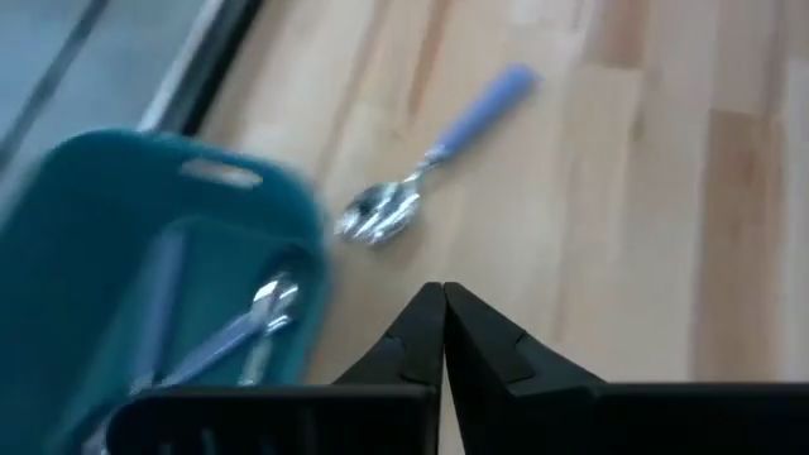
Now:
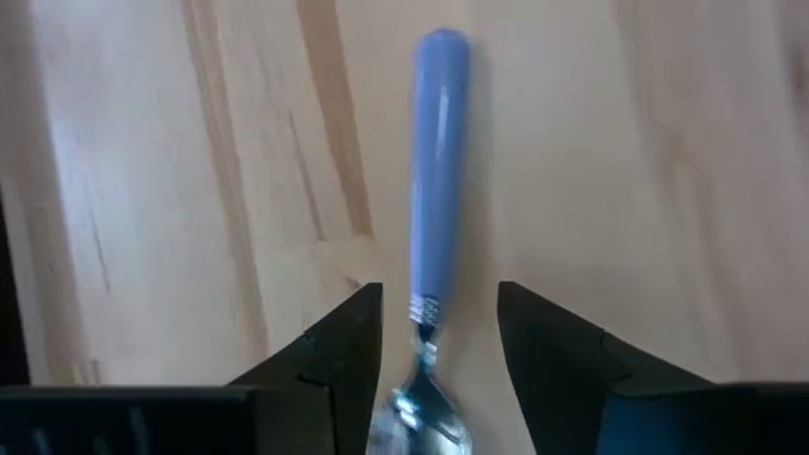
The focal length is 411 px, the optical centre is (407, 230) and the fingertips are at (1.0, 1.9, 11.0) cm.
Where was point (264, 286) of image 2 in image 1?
[351, 117]
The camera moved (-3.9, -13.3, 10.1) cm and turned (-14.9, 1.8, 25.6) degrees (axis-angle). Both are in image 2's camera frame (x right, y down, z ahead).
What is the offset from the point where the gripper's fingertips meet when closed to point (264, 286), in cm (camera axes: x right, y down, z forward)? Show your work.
In image 1: (351, 117)
Lens distortion: small
Without the rotation = (351, 117) rotated by (14.9, -1.8, -25.6) degrees = (258, 37)
Disparity in y = 37 - 286 = -249 px
Pixels from centre = 37 - 230 = -193 px
Depth = (focal length · move down - pixels from centre · move ahead) / disparity = (411 · (-13.3) - (-193) · 10.1) / (-249) = (-5466.3 - (-1949.3)) / (-249) = -3517 / (-249) = 14.1 cm
Right of the camera = (x - centre x) · depth / focal length = (264 - 407) · 14.1 / 411 = -4.9 cm
Down from the camera = (y - centre y) · depth / focal length = (286 - 230) · 14.1 / 411 = 1.9 cm
From the fingertips = (right, down, depth) - fingertips = (-4.9, 1.9, 14.1) - (1.0, 1.9, 11.0) = (-5.9, 0.0, 3.1) cm
Would closing now pinch that exact spot? no
